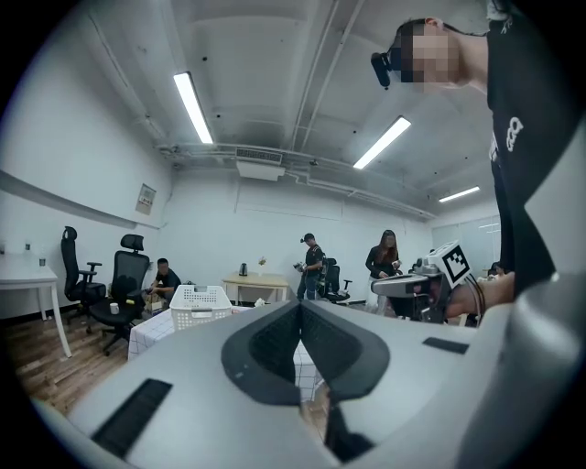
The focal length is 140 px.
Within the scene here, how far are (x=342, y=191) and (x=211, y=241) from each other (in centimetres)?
322.6

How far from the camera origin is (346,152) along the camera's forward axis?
2.95 meters

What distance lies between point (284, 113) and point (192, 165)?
2.57 metres

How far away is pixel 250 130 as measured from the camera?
229.7 centimetres

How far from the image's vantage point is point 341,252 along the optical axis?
3350mm

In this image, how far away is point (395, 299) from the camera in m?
0.22

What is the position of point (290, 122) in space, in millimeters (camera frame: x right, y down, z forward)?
(-75, -2013, 2096)

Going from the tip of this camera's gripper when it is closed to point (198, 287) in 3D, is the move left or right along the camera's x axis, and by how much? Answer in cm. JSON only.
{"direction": "left", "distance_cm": 59.2}

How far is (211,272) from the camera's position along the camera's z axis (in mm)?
2728

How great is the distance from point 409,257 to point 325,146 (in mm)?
4301

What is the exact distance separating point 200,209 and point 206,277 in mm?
1564

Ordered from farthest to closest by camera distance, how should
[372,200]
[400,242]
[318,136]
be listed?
[400,242] → [372,200] → [318,136]

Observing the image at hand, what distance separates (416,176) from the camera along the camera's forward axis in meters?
3.21

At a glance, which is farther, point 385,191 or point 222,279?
point 385,191

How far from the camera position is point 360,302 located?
3.24 m

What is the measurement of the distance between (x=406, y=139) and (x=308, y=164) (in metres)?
2.25

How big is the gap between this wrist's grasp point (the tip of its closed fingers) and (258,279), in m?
2.31

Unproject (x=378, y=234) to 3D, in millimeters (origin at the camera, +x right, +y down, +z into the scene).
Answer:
(2414, 36, 3633)

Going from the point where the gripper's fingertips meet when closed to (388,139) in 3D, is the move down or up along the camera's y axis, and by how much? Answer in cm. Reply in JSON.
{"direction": "up", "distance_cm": 135.7}

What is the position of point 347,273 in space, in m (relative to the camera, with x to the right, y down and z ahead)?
(1.332, 1.009, 3.306)

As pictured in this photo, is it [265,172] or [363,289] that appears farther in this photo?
[363,289]

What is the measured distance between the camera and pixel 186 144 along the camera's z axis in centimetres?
193.4

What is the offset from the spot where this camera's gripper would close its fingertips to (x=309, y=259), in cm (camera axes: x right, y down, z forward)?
(25.4, 42.9, 241.2)

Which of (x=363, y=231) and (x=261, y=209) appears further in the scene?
(x=363, y=231)

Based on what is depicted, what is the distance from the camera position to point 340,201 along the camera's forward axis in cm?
354.4

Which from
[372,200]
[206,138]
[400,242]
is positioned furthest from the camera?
[400,242]

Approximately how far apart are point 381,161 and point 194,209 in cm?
479.6
